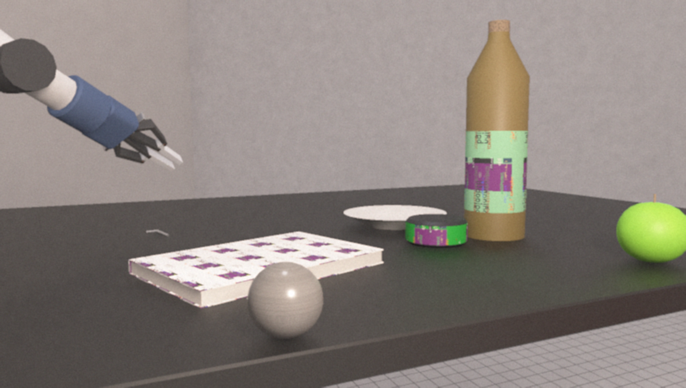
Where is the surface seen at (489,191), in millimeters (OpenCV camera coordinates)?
(207, -3, 742)

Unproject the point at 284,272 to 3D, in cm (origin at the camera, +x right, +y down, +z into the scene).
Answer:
(-4.2, 5.6, 37.7)

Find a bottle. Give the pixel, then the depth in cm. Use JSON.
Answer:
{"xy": [497, 140], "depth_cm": 73.1}

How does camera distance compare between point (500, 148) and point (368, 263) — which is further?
point (500, 148)

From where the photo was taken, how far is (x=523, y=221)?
2.494 feet

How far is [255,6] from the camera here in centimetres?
414.9

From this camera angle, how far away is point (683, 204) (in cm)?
338.3

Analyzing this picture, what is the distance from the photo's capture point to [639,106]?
340.1 cm

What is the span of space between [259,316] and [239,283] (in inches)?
4.88

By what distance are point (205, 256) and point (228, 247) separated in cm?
4.9

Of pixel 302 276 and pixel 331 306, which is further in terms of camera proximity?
pixel 331 306

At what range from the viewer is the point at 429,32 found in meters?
3.76

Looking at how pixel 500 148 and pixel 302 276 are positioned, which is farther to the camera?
pixel 500 148

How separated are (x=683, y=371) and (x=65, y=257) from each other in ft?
6.27

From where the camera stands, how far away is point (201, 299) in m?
0.46

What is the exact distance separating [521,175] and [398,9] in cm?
333.7

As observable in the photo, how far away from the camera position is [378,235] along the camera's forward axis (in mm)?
791

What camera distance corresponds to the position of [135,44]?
3755mm

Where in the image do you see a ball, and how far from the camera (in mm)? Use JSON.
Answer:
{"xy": [285, 300], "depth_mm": 366}
